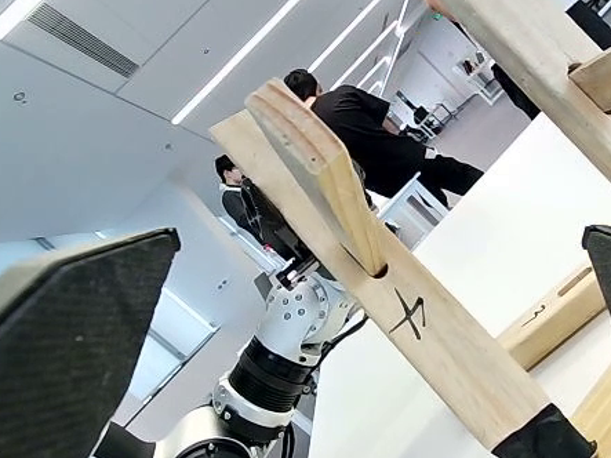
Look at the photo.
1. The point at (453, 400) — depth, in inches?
7.0 in.
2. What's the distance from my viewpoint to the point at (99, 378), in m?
0.076 m.
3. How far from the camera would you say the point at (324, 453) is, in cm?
51.3 cm.
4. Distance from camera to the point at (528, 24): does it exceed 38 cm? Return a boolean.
False
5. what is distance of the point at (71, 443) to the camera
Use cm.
7.0 cm.
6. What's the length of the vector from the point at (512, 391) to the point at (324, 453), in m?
0.401 m.
